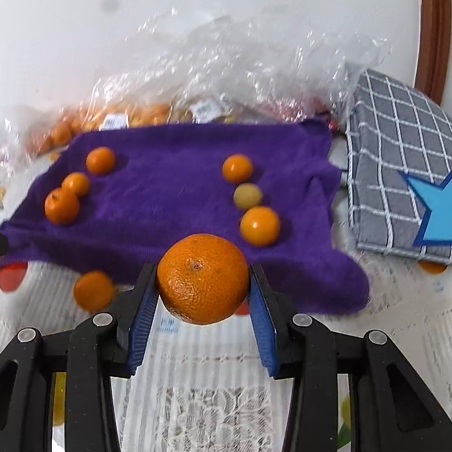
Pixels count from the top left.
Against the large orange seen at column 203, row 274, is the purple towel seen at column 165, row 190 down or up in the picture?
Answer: Up.
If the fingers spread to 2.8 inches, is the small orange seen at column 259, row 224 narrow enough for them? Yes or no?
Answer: Yes.
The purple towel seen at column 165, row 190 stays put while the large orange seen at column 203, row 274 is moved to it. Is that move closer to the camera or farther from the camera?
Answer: Farther.
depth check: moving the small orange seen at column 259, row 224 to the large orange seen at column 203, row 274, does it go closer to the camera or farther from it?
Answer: Closer.
